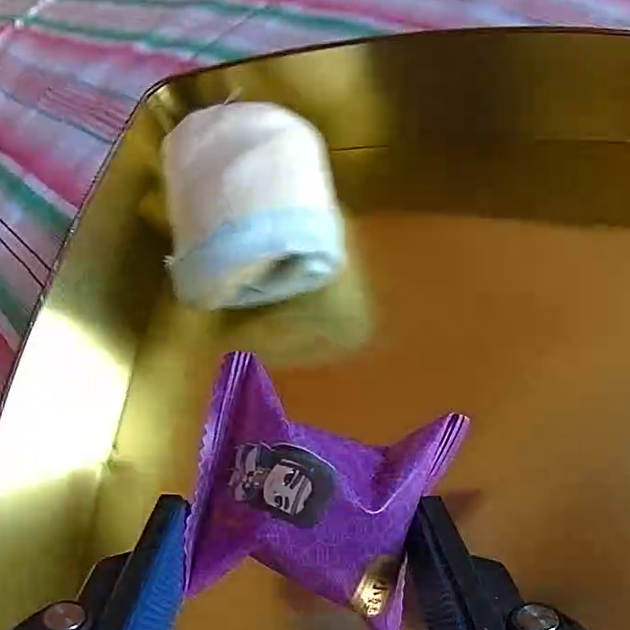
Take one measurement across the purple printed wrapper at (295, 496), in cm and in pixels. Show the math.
Real size ~ 4.5 cm
Edges: (198, 468), (407, 529)
Size in the image = sqrt((407 - 198)**2 + (529 - 468)**2) = 218 px
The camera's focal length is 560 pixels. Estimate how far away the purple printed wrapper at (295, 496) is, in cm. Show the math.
Distance = focal length * real size / size in the image = 560 * 4.5 / 218 = 11.6 cm
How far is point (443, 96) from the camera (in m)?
0.185
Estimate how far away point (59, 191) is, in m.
0.270
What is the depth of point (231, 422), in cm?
12.2
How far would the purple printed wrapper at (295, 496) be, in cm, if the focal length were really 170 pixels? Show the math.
Distance = focal length * real size / size in the image = 170 * 4.5 / 218 = 3.5 cm
